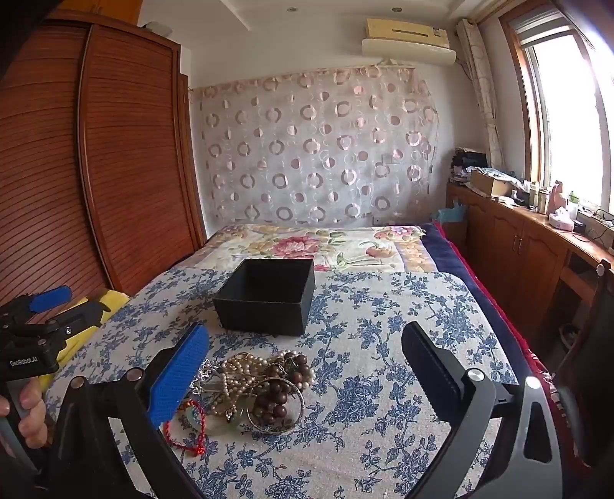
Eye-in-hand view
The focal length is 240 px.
Input: Distance of the quilt near (383, 345) from the lens? (Unit: cm)
Output: about 28 cm
Input: Estimate how far from the lens pixel (223, 400) is. (Unit: cm)
Output: about 22 cm
Input: What's the depth to pixel (200, 218)? (Unit: cm)
Output: about 233 cm
Input: What's the distance from my viewpoint to pixel (179, 270)? (Unit: cm)
Output: about 53 cm
Input: Tell me how far into the scene pixel (482, 127) sits, measured from the camera. (Unit: cm)
Output: about 155 cm
Input: If I'm looking through this camera, how far away is pixel (164, 301)? (Unit: cm)
Output: about 41 cm
